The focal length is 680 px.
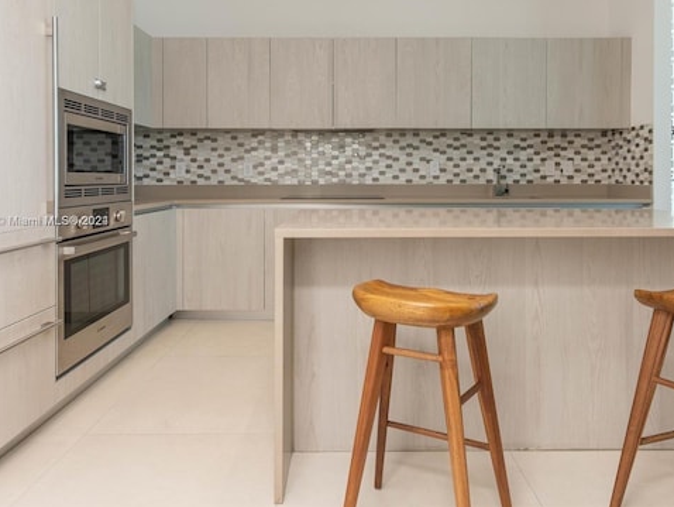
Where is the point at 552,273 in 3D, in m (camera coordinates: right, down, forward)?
(0.73, 0.07, 2.27)

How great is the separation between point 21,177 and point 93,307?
85 centimetres

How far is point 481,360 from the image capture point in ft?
5.96

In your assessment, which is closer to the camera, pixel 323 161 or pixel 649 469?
pixel 649 469

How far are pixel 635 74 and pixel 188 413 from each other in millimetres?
3542

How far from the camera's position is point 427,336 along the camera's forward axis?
230cm

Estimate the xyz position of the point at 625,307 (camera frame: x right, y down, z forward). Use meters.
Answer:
(0.98, 0.18, 2.27)

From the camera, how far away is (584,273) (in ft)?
7.45

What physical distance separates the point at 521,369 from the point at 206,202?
277cm

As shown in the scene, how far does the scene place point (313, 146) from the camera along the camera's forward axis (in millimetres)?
4989

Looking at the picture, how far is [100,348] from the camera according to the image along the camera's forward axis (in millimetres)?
3218

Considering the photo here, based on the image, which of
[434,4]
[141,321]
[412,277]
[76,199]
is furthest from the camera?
[434,4]

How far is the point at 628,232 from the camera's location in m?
1.81

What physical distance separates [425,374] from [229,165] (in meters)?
3.09

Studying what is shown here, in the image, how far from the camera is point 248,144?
5014 mm

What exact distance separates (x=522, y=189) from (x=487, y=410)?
3.39 metres

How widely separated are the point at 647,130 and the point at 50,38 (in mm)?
3494

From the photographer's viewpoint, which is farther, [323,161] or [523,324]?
[323,161]

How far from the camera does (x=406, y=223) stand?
6.42 feet

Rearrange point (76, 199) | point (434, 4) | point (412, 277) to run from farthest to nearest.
1. point (434, 4)
2. point (76, 199)
3. point (412, 277)

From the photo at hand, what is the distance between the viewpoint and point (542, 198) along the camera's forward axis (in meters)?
4.65

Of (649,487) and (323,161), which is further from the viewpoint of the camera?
(323,161)

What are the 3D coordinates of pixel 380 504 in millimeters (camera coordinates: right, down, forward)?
(127, 730, 2021)
